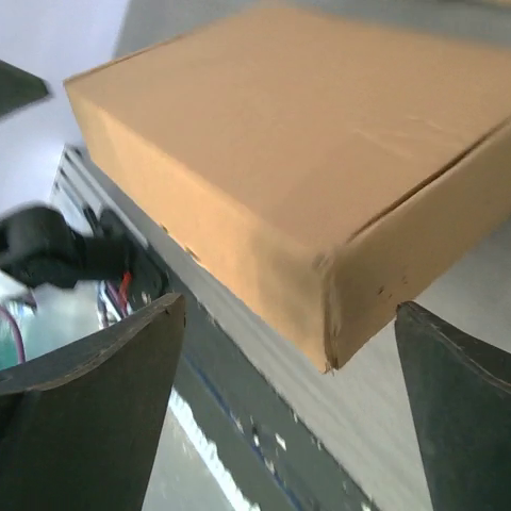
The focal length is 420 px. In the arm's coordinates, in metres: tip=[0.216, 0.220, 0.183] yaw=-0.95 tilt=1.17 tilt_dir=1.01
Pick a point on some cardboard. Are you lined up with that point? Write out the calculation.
Cardboard: pixel (327, 157)
Where the gripper would land, going straight down: (296, 305)
Error right in the picture ≈ 0.001 m
Error up in the picture ≈ 0.061 m
Picture right, in the arm's axes = (cos(yaw), sin(yaw)) = (cos(-0.95), sin(-0.95)) = (0.582, -0.813)
Picture up, in the arm's axes = (-sin(yaw), cos(yaw)) = (0.813, 0.582)
Move = error right · picture right + error up · picture up = 0.001 · (0.582, -0.813) + 0.061 · (0.813, 0.582) = (0.050, 0.035) m
Target = tip + move = (0.216, 0.220) + (0.050, 0.035) = (0.266, 0.255) m
Distance to move = √(0.050² + 0.035²) = 0.061 m
Lined up (within 0.02 m)? 0.061 ≥ 0.02, so no
